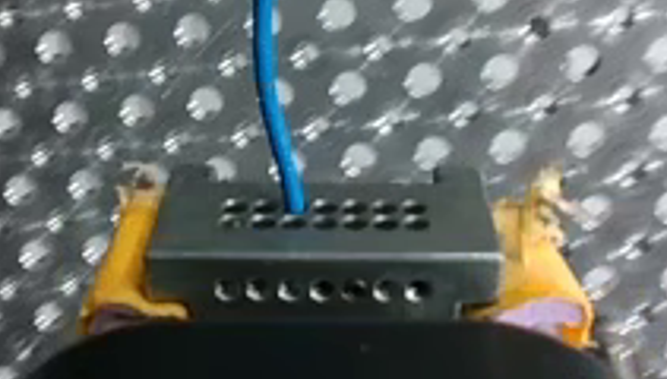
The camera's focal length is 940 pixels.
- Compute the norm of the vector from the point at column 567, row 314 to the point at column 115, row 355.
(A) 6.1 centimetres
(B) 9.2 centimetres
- A
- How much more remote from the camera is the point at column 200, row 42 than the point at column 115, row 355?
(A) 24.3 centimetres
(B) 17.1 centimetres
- B
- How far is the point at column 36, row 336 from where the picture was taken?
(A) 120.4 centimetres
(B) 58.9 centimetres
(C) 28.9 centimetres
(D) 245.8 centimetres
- C
